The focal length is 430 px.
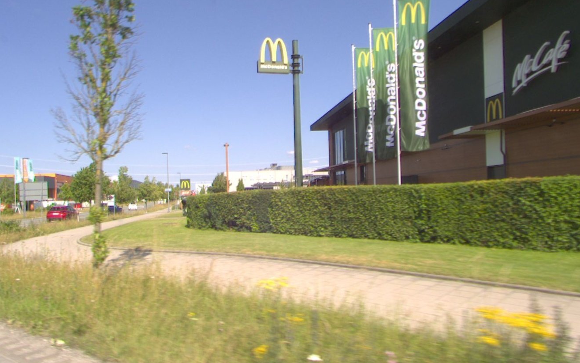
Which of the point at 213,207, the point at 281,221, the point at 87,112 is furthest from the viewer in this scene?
the point at 213,207

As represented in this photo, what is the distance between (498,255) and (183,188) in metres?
56.3

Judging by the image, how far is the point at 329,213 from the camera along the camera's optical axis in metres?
14.2

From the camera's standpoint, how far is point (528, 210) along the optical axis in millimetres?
10527

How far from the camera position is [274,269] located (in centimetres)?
852

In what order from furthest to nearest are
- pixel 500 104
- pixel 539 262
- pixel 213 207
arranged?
1. pixel 500 104
2. pixel 213 207
3. pixel 539 262

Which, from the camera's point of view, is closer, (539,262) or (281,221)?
(539,262)

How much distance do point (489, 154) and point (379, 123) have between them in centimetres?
548

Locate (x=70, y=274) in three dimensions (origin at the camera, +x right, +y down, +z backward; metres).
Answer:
(-3.95, 1.59, -7.42)

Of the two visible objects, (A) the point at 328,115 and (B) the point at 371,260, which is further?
(A) the point at 328,115

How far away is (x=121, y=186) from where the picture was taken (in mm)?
45535

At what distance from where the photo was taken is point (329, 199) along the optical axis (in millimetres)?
14218

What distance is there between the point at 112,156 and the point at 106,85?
1.06 m

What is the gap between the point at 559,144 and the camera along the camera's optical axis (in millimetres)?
17242

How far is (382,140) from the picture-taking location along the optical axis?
77.5 feet

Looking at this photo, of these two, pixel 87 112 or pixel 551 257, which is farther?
pixel 551 257

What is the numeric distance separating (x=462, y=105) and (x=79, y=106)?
2154 centimetres

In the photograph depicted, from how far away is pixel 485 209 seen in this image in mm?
11128

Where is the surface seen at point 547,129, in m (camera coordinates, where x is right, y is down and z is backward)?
(9.98, -1.92, -17.88)

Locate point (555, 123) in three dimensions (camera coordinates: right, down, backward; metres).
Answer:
(10.04, -2.09, -17.47)

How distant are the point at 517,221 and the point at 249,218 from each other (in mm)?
9148

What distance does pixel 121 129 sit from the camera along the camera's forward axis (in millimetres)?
6501

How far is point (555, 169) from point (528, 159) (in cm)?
152
